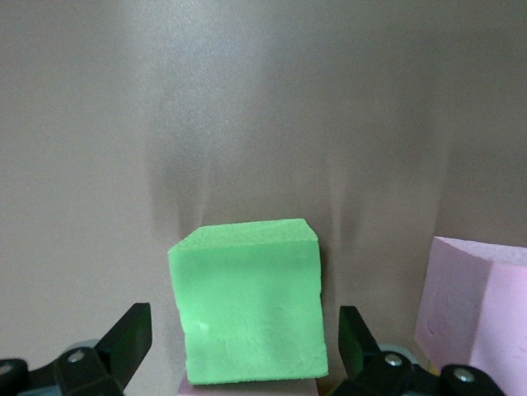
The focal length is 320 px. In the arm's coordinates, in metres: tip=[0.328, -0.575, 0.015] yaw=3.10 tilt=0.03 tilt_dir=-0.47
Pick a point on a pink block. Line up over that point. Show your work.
Pink block: pixel (478, 313)
Going straight down, the gripper lands at: (246, 322)
Gap right in the picture ≈ 0.099 m
Gap up in the picture ≈ 0.016 m
Picture right, in the arm's axes = (cos(yaw), sin(yaw)) = (cos(3.10), sin(3.10)) = (-0.999, 0.042)
Picture up, in the arm's axes = (-sin(yaw), cos(yaw)) = (-0.042, -0.999)
Move = gap right × picture right + gap up × picture up = 0.099 × (-0.999, 0.042) + 0.016 × (-0.042, -0.999) = (-0.100, -0.012) m
Target = tip + move = (0.328, -0.575) + (-0.100, -0.012) = (0.228, -0.587) m
Length of the move = √((-0.100)² + (-0.012)²) = 0.101 m
Lined up before the move (within 0.02 m)? 0.101 ≥ 0.02, so no
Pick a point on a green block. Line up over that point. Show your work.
Green block: pixel (251, 301)
Going straight down, the gripper lands at: (246, 322)
Gap right in the picture ≈ 0.007 m
Gap up in the picture ≈ 0.026 m
Picture right, in the arm's axes = (cos(yaw), sin(yaw)) = (cos(3.10), sin(3.10)) = (-0.999, 0.042)
Picture up, in the arm's axes = (-sin(yaw), cos(yaw)) = (-0.042, -0.999)
Move = gap right × picture right + gap up × picture up = 0.007 × (-0.999, 0.042) + 0.026 × (-0.042, -0.999) = (-0.008, -0.026) m
Target = tip + move = (0.328, -0.575) + (-0.008, -0.026) = (0.320, -0.601) m
Length of the move = √((-0.008)² + (-0.026)²) = 0.027 m
Lined up before the move (within 0.02 m)? 0.027 ≥ 0.02, so no
